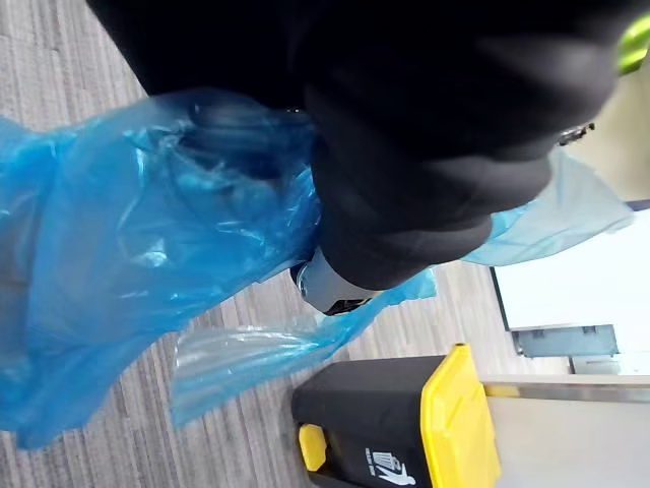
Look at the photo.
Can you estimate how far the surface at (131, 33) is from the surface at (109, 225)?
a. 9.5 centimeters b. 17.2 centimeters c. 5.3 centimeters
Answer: c
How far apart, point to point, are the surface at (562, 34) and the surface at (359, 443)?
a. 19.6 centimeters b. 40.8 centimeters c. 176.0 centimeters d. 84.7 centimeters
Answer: d
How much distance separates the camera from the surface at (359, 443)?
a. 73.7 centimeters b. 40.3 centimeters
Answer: a
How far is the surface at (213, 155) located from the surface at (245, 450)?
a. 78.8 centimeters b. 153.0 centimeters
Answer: a
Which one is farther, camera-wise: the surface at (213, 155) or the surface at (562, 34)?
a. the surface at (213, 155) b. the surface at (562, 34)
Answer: a
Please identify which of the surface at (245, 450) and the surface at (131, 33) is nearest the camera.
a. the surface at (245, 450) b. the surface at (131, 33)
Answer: b
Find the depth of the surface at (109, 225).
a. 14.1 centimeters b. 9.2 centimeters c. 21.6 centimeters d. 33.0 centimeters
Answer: b
